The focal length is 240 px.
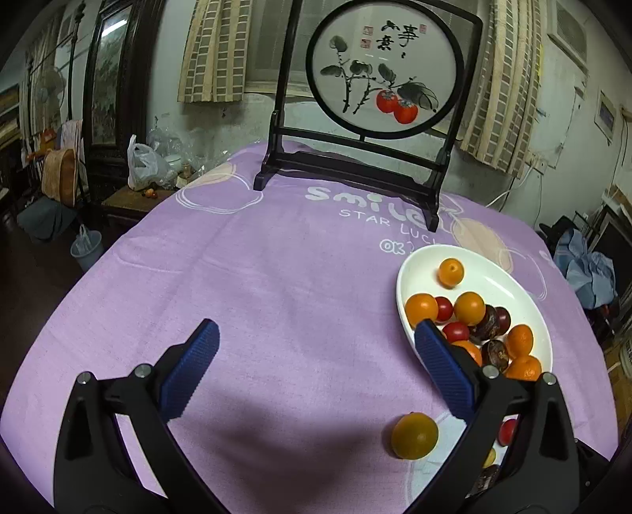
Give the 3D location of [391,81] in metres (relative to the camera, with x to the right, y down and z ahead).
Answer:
(0.132, -0.296, 0.334)

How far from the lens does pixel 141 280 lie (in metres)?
0.215

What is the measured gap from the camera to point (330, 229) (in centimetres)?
35.4

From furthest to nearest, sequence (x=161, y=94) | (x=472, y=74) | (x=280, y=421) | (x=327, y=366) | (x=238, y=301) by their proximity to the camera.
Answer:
(x=161, y=94)
(x=472, y=74)
(x=238, y=301)
(x=327, y=366)
(x=280, y=421)

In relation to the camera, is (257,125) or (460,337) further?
(257,125)

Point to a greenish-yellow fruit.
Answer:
[415,435]

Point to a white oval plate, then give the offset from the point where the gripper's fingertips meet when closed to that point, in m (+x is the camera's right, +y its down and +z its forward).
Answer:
(497, 277), offset (0.286, 0.007, 0.171)

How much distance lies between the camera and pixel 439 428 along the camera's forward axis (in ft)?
0.502

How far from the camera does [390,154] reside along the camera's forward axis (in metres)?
0.424

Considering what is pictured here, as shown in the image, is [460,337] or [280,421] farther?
[460,337]

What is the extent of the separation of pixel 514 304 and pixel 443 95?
0.352m

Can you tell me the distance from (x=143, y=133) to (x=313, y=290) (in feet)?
4.609

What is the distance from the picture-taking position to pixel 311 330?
221mm

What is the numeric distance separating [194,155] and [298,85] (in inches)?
24.68

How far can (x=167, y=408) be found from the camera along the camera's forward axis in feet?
0.179

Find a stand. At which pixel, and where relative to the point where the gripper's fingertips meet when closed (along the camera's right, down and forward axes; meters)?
(379, 79), offset (0.114, -0.338, 0.212)

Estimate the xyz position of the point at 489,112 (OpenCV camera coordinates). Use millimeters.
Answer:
(636, -508, 611)

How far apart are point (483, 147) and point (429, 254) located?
72.8 centimetres

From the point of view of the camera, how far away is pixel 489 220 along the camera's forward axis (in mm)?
477

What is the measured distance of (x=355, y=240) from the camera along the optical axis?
1.133 feet
